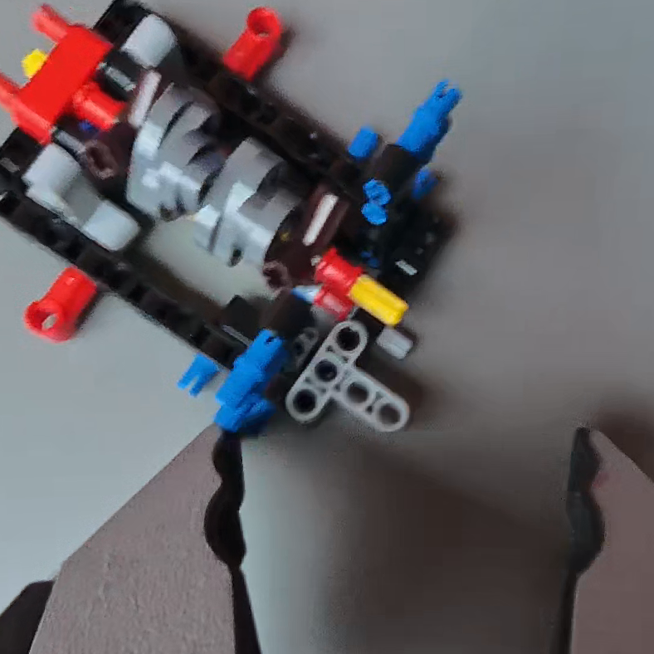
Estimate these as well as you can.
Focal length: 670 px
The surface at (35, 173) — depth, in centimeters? It's about 15.1 cm away.
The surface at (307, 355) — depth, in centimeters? It's about 14.8 cm away.
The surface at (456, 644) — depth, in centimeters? It's about 13.8 cm away.
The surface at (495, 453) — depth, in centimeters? It's about 15.1 cm away.
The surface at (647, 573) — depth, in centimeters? It's about 8.1 cm away.
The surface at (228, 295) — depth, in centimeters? It's about 16.5 cm away.
